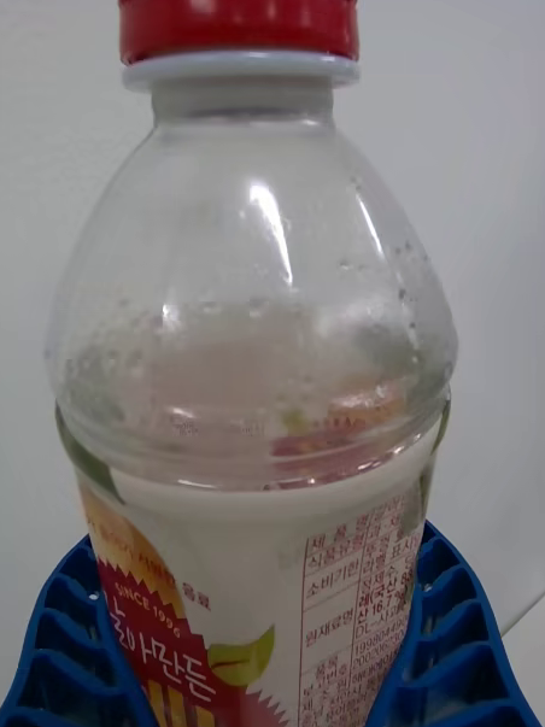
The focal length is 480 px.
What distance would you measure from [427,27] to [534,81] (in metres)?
0.12

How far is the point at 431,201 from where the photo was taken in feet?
1.07

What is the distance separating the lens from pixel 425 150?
1.023 feet

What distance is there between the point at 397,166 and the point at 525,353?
241mm

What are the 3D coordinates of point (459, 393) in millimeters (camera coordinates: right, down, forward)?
(157, 25, 399)

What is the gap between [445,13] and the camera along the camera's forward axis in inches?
11.52

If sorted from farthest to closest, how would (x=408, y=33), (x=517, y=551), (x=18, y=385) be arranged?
(x=517, y=551)
(x=408, y=33)
(x=18, y=385)

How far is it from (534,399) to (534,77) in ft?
0.93

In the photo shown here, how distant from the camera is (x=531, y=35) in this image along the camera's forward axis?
0.34 meters

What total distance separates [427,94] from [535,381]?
298mm

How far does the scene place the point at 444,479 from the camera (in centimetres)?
41.1

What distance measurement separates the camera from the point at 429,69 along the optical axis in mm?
297

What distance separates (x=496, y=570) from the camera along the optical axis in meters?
0.50

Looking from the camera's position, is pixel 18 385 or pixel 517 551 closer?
pixel 18 385

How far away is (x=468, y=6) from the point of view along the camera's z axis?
30.2 centimetres

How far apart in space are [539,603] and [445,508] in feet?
0.89

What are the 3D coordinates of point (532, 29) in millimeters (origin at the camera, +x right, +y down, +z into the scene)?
(187, -241, 341)

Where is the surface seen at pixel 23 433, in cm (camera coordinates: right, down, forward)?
(-11.3, 3.2, 21.3)

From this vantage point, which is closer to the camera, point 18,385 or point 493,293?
point 18,385

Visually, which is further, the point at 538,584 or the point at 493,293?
the point at 538,584

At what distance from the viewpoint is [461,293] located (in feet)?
1.21

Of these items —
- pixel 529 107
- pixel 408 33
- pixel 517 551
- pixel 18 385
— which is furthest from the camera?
pixel 517 551

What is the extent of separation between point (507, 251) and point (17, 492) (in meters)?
0.39
